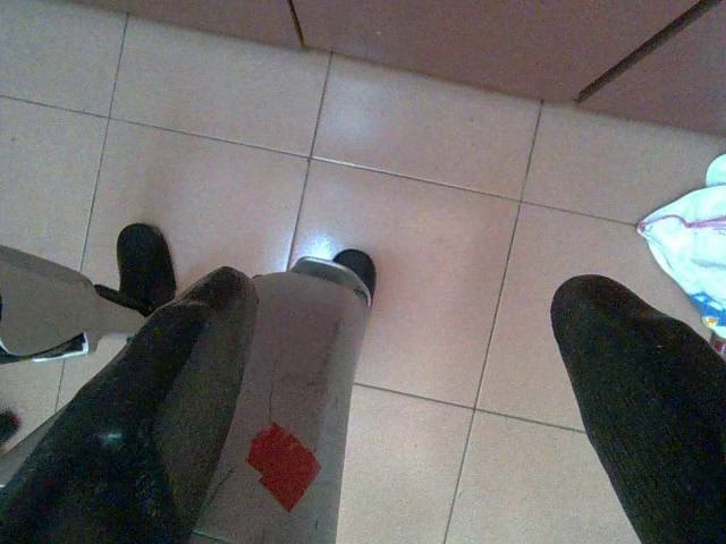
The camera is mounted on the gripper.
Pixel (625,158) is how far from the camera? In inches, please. 24.6 in
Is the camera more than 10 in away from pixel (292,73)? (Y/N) Y
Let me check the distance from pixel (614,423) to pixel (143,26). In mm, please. 742 mm
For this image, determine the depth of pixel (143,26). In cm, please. 62.7 cm
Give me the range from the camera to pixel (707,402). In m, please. 0.060 m
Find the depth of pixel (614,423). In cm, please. 7.7 cm
